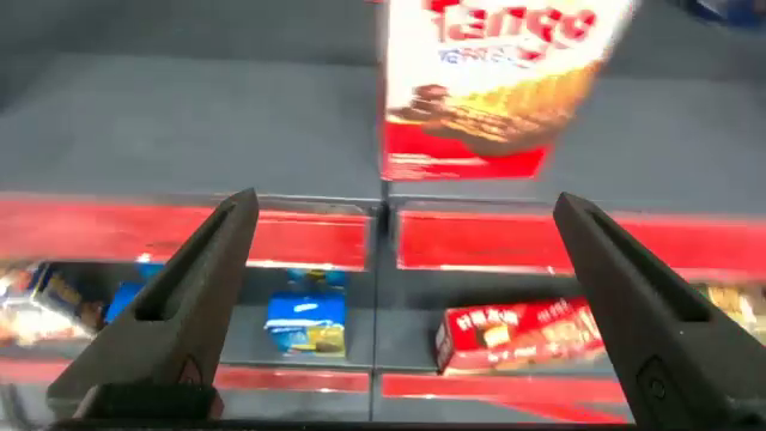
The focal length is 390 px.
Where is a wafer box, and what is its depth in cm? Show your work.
Location: (479, 84)
Opposite edges: (385, 90), (588, 90)
Size in pixels = 588 − 385 = 203 px
Physical size ≈ 10.1 cm
Distance = focal length × physical size ÷ size in pixels = 390 × 10.1 ÷ 203 = 19.4 cm
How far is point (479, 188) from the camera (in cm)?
24.4
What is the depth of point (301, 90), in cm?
30.1
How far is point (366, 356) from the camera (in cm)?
58.3
